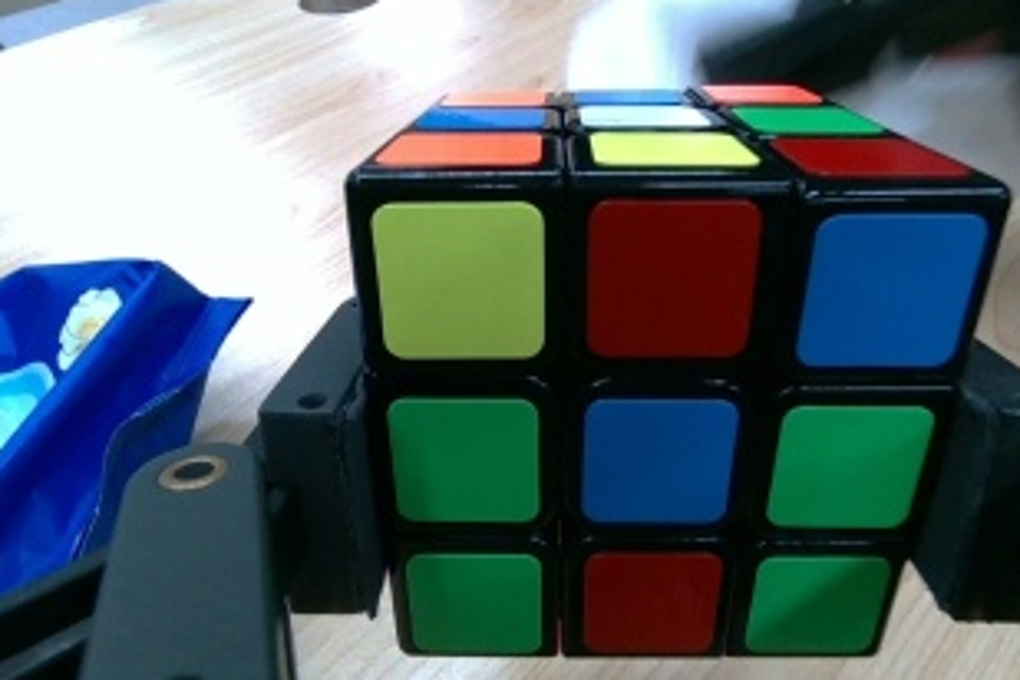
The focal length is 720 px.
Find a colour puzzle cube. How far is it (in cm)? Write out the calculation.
Position in the image: (675, 269)
Edge pixels: (368, 371), (958, 371)
Size in the image = 958 - 368 = 590 px
Actual size ≈ 6.0 cm
Depth = focal length * actual size / size in the image = 720 * 6.0 / 590 = 7.3 cm
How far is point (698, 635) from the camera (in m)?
0.085
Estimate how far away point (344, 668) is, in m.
0.153
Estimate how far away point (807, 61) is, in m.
0.165
